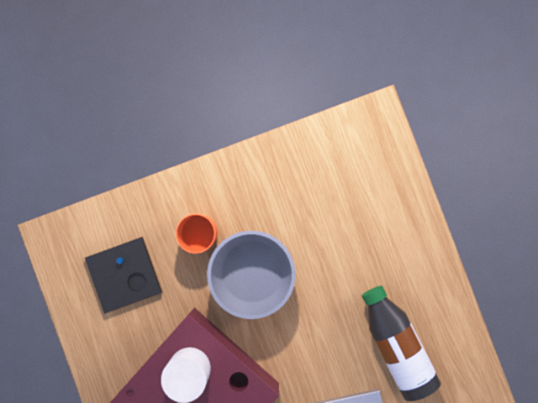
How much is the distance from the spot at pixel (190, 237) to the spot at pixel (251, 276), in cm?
9.7 cm
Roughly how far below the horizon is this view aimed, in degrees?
89 deg
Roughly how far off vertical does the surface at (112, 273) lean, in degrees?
90 deg
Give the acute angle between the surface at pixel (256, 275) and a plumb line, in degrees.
90 deg
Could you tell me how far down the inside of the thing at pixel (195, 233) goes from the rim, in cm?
4.0 cm
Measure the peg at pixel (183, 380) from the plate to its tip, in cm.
5.1 cm
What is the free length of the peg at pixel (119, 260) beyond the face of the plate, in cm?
0.8 cm
